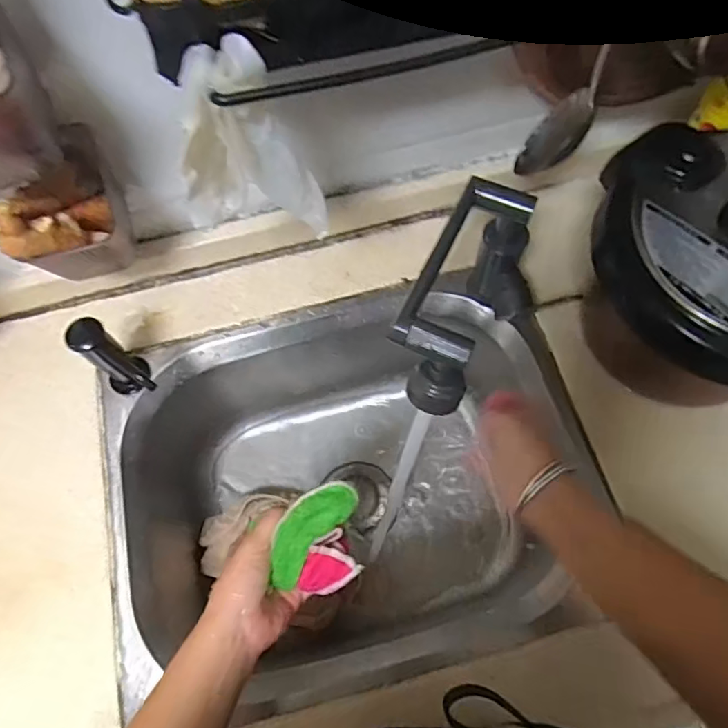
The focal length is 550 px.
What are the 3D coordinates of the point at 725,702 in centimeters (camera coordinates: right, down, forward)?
(21.7, 20.3, 32.9)

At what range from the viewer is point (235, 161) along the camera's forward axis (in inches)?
15.11

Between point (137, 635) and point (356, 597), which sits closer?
point (137, 635)

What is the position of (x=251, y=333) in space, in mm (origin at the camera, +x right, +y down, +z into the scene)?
(-134, -36, 656)

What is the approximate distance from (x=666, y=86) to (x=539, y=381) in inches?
12.66

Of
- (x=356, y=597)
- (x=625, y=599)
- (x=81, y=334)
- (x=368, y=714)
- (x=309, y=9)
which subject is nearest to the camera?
(x=309, y=9)

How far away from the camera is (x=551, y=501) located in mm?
436

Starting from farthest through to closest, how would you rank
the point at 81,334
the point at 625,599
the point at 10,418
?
the point at 10,418 > the point at 81,334 > the point at 625,599

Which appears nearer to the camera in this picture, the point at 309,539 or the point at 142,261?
the point at 309,539

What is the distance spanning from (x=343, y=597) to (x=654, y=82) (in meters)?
0.673

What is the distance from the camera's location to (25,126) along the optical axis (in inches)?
14.77

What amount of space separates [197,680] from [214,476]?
1.336ft

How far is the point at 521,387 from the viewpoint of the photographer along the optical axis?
611mm

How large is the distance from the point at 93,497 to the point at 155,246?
293 mm

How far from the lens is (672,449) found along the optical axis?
56.8 centimetres

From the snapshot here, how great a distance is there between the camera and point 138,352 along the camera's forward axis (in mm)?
648

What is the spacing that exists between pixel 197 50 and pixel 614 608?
18.05 inches

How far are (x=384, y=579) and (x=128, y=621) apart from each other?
0.314 meters

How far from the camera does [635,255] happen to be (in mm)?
473

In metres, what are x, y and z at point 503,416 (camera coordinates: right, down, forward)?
(0.157, 0.060, 0.618)

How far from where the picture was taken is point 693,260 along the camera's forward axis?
45.2cm

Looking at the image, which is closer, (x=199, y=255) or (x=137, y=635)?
(x=137, y=635)

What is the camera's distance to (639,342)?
50.3cm
